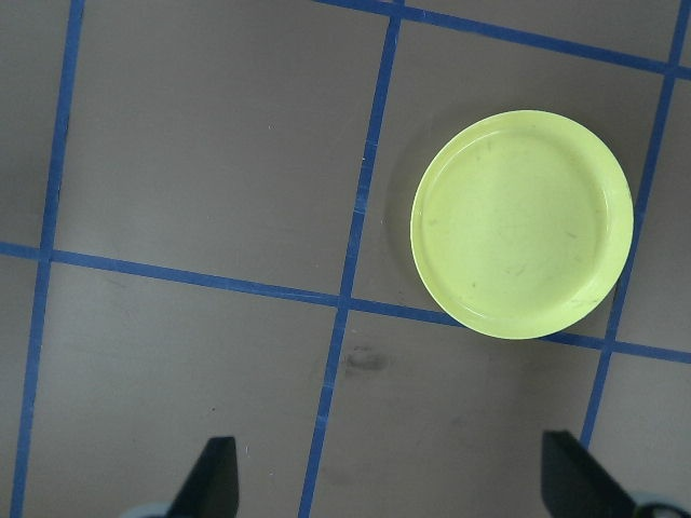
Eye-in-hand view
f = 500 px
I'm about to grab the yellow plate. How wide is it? 18.5 centimeters
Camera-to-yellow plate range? 41.9 centimeters
